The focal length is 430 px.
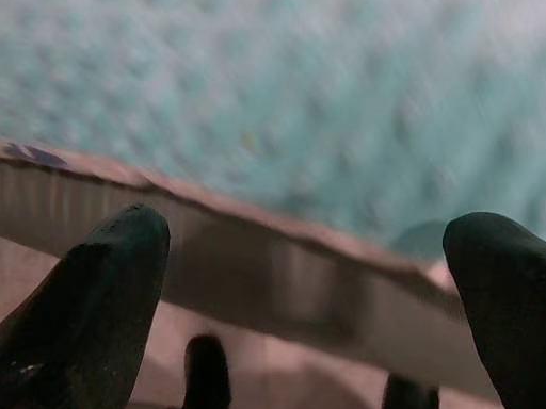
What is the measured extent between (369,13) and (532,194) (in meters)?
0.061

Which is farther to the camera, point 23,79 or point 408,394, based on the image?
point 408,394

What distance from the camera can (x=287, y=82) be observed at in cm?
12.4

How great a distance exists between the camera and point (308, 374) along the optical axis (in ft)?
2.064

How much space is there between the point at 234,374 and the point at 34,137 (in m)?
0.562

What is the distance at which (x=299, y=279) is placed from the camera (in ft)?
0.639

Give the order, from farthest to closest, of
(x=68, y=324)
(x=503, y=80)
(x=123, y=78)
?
(x=123, y=78) > (x=503, y=80) > (x=68, y=324)

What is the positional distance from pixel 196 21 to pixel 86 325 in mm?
105

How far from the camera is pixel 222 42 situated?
0.131 m

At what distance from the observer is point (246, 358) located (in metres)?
0.660

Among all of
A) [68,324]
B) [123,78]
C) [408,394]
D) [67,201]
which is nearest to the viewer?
[68,324]

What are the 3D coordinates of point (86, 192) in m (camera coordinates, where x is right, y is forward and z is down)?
(-0.109, 0.252, -0.007)

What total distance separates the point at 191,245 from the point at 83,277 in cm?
15.0

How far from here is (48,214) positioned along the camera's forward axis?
275 millimetres

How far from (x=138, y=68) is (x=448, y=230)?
113 mm

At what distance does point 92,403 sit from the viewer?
64 mm

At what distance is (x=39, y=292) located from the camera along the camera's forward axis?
66mm

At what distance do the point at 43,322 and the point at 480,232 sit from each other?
0.083 metres

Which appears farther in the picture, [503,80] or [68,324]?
[503,80]

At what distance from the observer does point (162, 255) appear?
100mm

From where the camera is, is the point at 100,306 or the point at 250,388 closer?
the point at 100,306

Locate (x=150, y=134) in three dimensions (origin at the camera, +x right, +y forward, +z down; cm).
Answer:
(-4.4, 15.6, -2.5)

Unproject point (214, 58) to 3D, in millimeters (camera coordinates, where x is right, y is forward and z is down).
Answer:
(-18, 133, -46)
